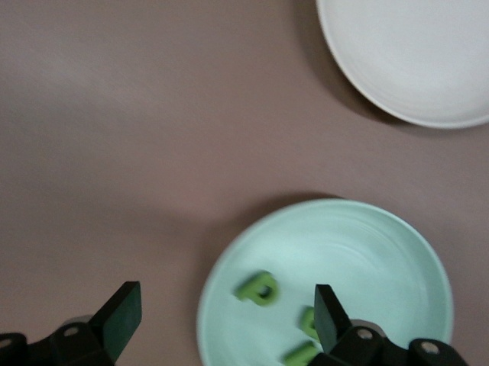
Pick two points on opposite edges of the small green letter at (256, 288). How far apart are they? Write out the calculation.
Actual size ≈ 2.6 cm
Edges: (249, 279), (268, 304)
Size in the image = √((268 − 249)² + (304 − 279)²) = 31 px
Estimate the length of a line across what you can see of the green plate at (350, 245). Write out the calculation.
Actual size ≈ 18.4 cm
Edges: (201, 295), (440, 263)
Size in the image = √((440 − 201)² + (295 − 263)²) = 241 px
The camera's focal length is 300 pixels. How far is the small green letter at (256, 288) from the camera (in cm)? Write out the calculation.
Distance from the camera = focal length × actual size ÷ size in the image = 300 × 2.6 ÷ 31 = 25.2 cm
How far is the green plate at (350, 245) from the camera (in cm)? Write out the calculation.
Distance from the camera = focal length × actual size ÷ size in the image = 300 × 18.4 ÷ 241 = 22.9 cm
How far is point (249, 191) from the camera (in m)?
0.237
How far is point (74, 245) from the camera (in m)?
0.233
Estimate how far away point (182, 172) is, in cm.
23.2
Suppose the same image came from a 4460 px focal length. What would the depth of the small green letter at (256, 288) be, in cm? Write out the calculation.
Distance from the camera = focal length × actual size ÷ size in the image = 4460 × 2.6 ÷ 31 = 374.1 cm
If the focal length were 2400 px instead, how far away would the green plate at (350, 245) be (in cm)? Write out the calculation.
Distance from the camera = focal length × actual size ÷ size in the image = 2400 × 18.4 ÷ 241 = 183.2 cm
